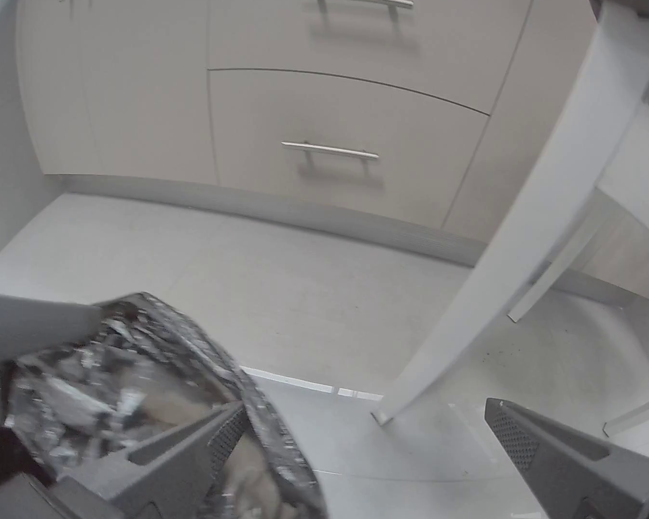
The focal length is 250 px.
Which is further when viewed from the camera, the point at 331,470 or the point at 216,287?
the point at 216,287

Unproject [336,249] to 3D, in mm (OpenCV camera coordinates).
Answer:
(26, -23, 551)

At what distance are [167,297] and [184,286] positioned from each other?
3.8cm

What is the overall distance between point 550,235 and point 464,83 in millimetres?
327

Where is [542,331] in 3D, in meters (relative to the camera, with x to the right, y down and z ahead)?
(0.480, 0.154, 0.412)

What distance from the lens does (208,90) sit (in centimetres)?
37.0

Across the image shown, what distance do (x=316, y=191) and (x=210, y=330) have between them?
11.94 inches

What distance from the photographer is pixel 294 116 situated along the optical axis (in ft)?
1.235

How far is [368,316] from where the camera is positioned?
0.426m

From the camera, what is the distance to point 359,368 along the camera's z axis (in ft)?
1.165

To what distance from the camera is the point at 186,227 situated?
22.48 inches

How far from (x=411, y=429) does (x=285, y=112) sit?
51.4 centimetres

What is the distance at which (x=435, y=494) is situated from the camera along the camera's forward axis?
0.218 meters

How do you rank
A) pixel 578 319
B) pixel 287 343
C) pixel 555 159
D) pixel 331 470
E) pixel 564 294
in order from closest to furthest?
pixel 555 159 → pixel 331 470 → pixel 287 343 → pixel 578 319 → pixel 564 294

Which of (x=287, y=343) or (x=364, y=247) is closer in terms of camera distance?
(x=287, y=343)

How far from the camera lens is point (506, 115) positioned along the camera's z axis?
0.284m

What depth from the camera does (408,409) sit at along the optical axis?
313 mm

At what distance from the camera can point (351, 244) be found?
56.7 centimetres

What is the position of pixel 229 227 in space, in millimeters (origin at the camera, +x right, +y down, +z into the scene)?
(-223, -75, 579)

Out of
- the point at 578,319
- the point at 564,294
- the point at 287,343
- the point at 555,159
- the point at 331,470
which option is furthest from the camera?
the point at 564,294

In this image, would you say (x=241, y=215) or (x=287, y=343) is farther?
(x=241, y=215)

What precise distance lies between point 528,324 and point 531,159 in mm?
350

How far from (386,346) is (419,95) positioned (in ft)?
1.283
